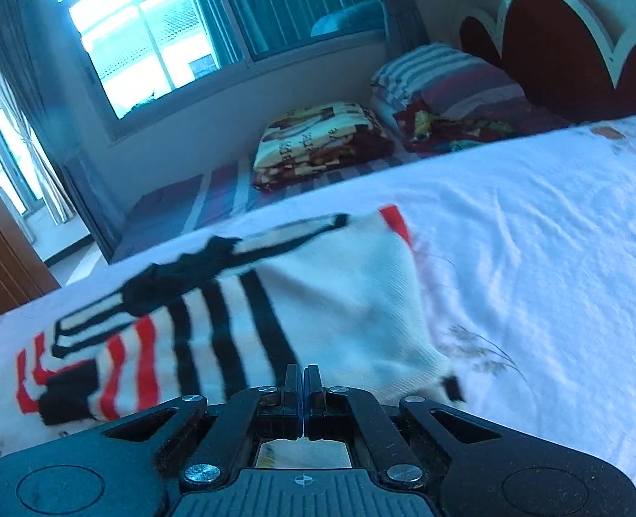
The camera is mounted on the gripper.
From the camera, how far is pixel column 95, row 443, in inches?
Maybe 2.1 inches.
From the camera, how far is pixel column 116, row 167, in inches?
Maybe 64.3 inches.
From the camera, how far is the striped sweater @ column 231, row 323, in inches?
Maybe 10.7 inches.
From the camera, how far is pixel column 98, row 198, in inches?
Maybe 62.2 inches.
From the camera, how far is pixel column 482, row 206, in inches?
Maybe 12.1 inches.
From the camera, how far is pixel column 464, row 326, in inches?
Maybe 8.2 inches.
